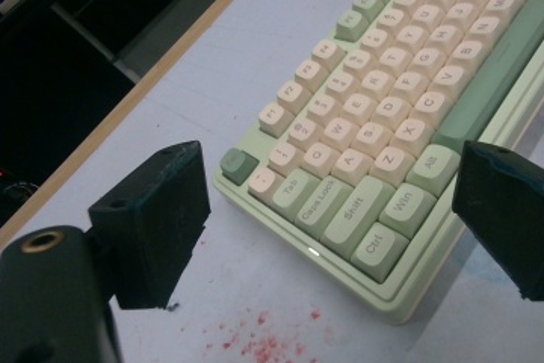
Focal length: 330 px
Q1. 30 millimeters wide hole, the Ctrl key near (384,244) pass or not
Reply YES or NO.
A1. YES

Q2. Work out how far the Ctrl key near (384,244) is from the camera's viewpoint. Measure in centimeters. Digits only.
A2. 14.2

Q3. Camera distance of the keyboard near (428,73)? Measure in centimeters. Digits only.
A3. 18.1

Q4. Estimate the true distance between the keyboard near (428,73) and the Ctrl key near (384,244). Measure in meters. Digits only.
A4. 0.101

